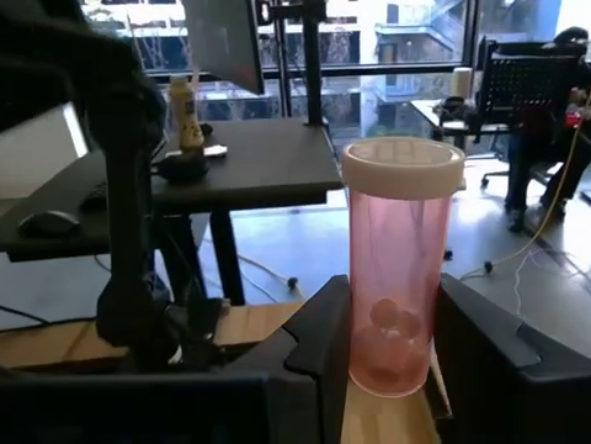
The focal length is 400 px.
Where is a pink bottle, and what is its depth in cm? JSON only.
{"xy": [402, 170], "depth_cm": 8.0}
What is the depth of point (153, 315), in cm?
48.2
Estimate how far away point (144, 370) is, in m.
0.535
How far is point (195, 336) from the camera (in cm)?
56.9
